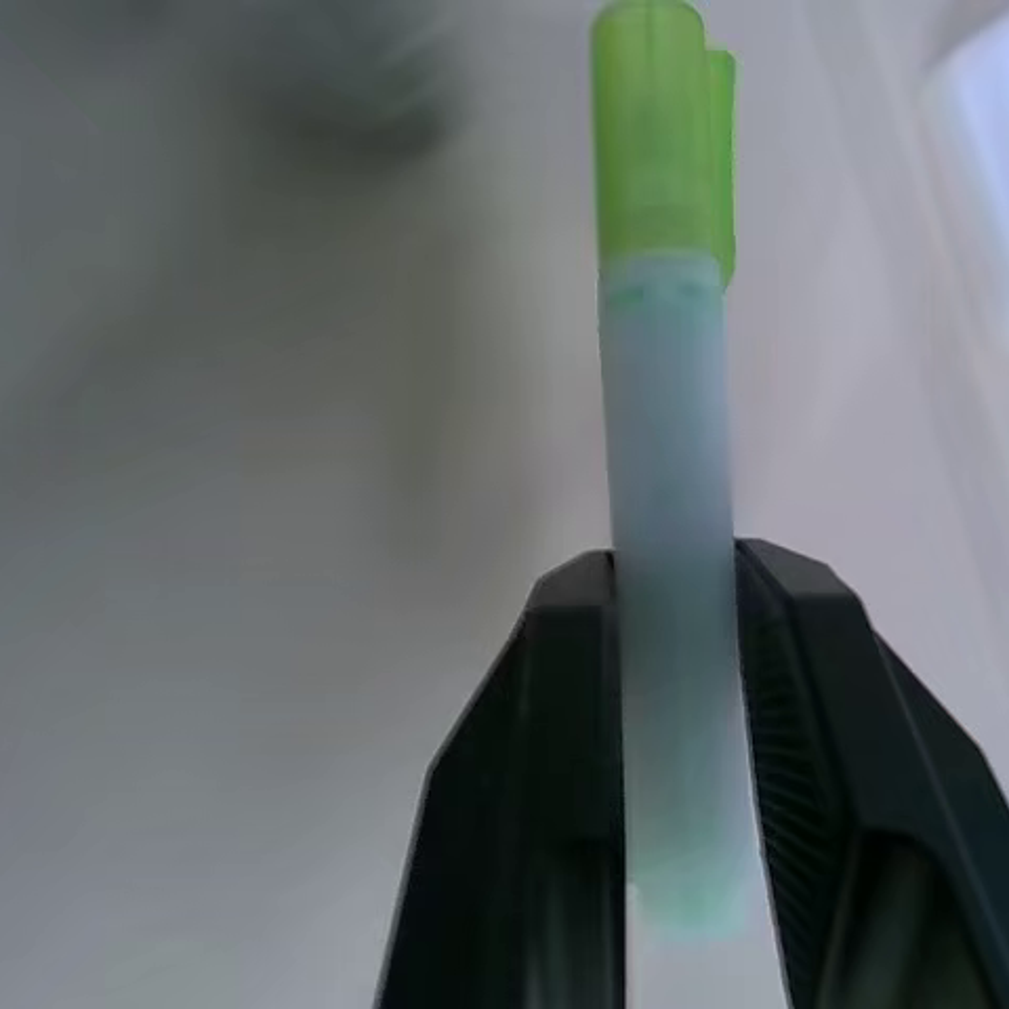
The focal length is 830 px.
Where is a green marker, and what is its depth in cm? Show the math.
Pixel: (665, 440)
Edge pixels: (609, 466), (728, 462)
Size in the image = √((728 − 609)² + (466 − 462)²) = 119 px
Real size ≈ 1.4 cm
Depth = focal length × real size ÷ size in the image = 830 × 1.4 ÷ 119 = 9.8 cm
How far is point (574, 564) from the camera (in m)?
0.098
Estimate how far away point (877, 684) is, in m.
0.067
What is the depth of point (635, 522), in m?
0.092
